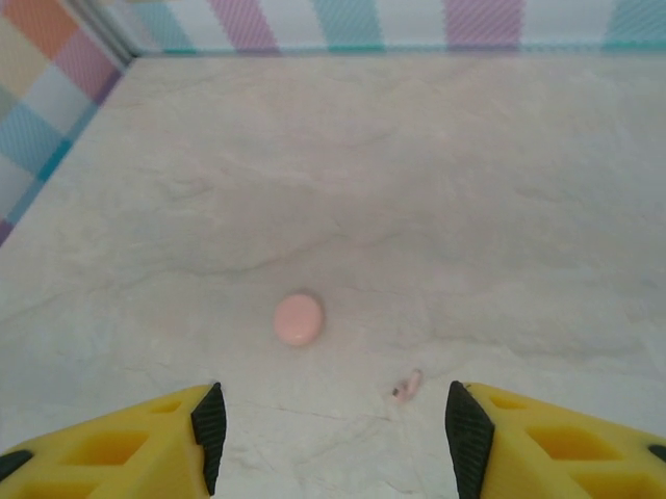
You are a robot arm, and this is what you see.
Operator: Looking at the small round pink disc, how wide is it?
Robot: 1.8 inches
